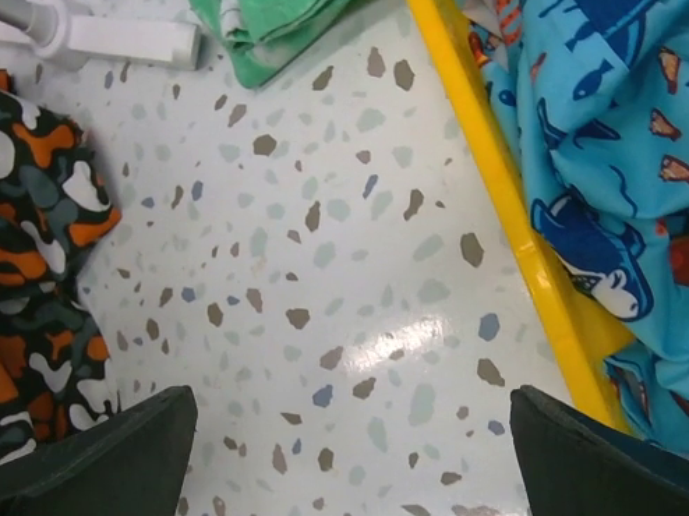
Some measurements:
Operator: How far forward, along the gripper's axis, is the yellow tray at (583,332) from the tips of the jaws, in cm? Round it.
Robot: 7
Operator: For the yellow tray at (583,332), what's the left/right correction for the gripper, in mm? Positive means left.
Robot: -103
